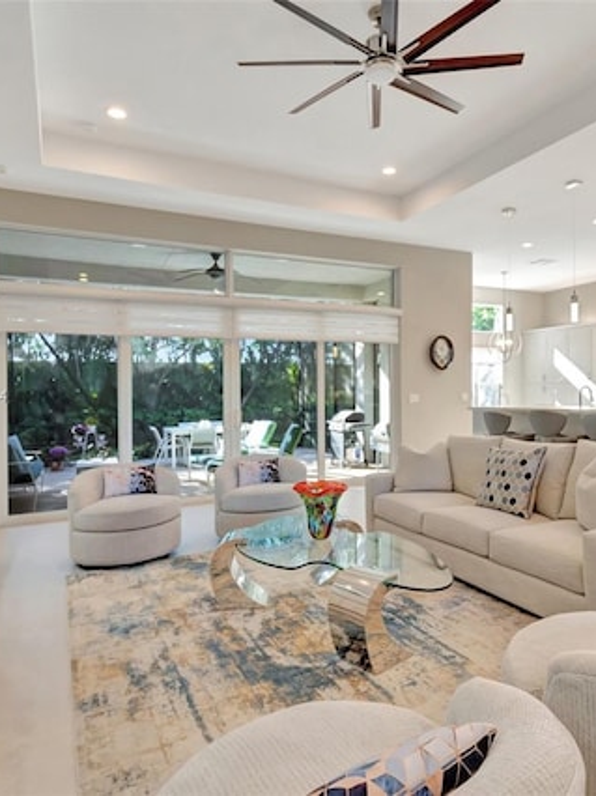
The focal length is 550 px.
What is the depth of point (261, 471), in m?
4.711
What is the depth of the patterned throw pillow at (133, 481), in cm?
425.0
